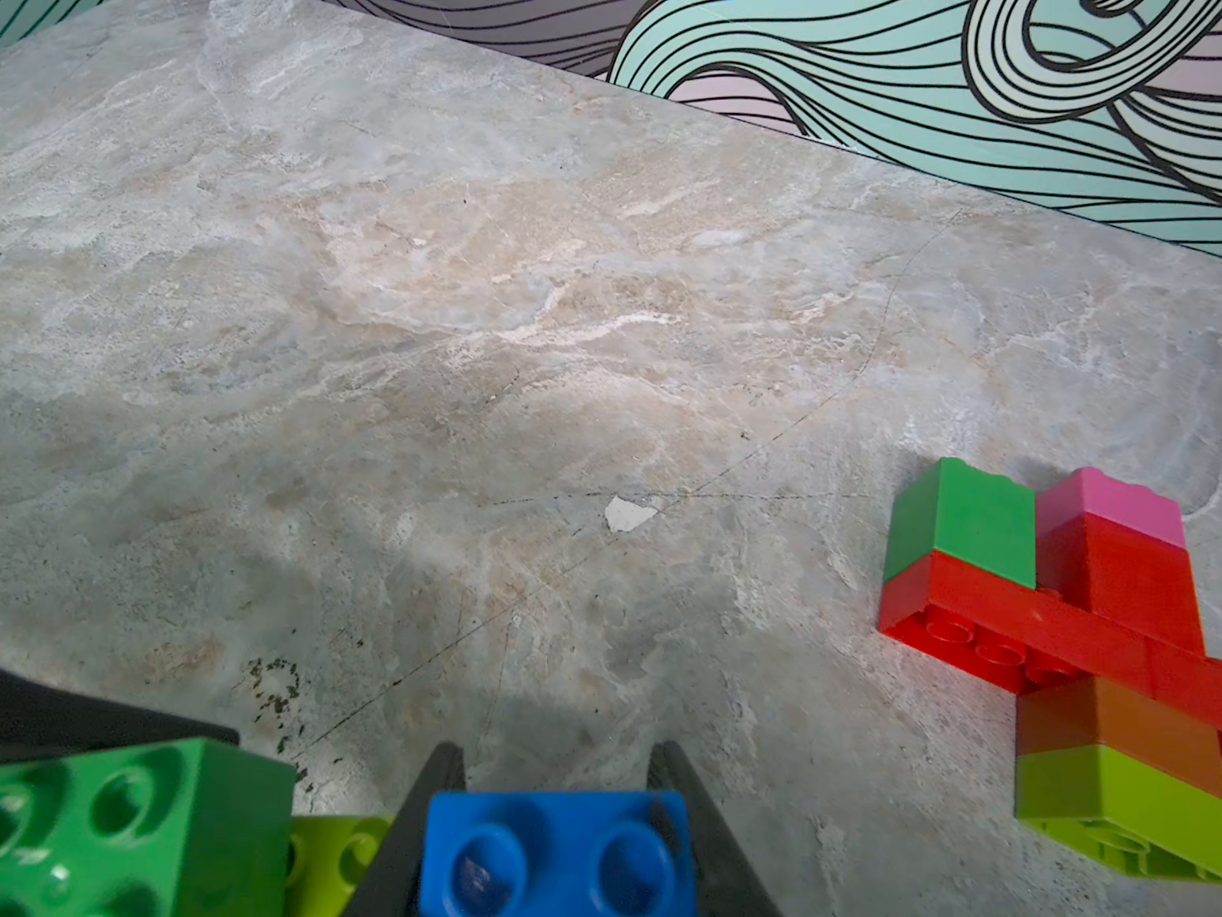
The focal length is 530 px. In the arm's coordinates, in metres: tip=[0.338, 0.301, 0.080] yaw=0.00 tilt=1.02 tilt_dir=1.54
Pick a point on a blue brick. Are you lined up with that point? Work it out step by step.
Blue brick: pixel (557, 870)
Spot straight below the gripper: (548, 773)
Offset right in the picture ≈ 0.000 m
Offset up in the picture ≈ -0.011 m
Picture right, in the arm's axes = (cos(yaw), sin(yaw)) = (cos(0.00), sin(0.00)) = (1.000, 0.000)
Picture up, in the arm's axes = (-sin(yaw), cos(yaw)) = (0.000, 1.000)
Move = offset right × picture right + offset up × picture up = 0.000 × (1.000, 0.000) + (-0.011) × (0.000, 1.000) = (0.000, -0.011) m
New position = tip + move = (0.338, 0.301) + (0.000, -0.011) = (0.338, 0.290) m
Length of the move = √(0.000² + (-0.011)²) = 0.011 m
Lined up (within 0.02 m)? 0.011 < 0.02, so yes
